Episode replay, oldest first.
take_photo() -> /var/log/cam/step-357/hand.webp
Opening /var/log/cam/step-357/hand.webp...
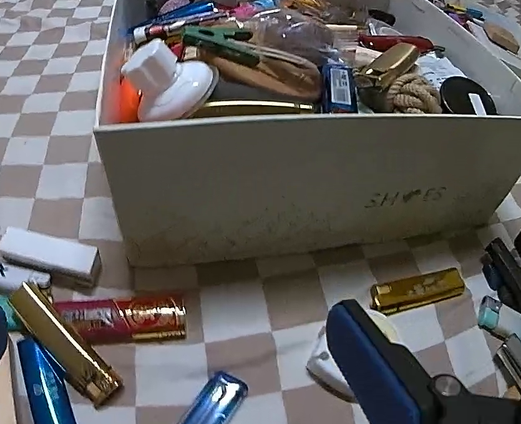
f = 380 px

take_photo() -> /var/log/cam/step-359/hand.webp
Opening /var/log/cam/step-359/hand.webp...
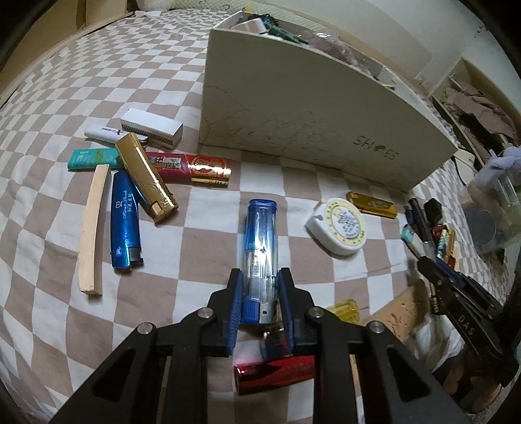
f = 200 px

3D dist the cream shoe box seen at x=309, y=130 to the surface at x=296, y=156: 36 millimetres.
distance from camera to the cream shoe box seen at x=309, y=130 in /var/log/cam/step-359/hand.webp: 164 millimetres.
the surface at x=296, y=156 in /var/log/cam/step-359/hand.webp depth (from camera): 196 millimetres.
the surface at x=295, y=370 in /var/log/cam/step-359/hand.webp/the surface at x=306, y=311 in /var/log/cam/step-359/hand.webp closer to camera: The surface at x=306, y=311 in /var/log/cam/step-359/hand.webp.
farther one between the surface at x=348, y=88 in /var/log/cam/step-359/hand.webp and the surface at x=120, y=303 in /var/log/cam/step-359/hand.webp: The surface at x=348, y=88 in /var/log/cam/step-359/hand.webp.
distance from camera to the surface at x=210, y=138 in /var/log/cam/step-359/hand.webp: 172 millimetres.
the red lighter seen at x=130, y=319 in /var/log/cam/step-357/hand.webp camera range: 200 millimetres.
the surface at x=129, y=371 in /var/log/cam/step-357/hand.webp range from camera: 189 millimetres.
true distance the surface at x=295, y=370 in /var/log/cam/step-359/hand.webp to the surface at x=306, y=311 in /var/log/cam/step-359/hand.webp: 62 millimetres.
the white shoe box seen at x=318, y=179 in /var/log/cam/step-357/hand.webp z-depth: 203 millimetres.
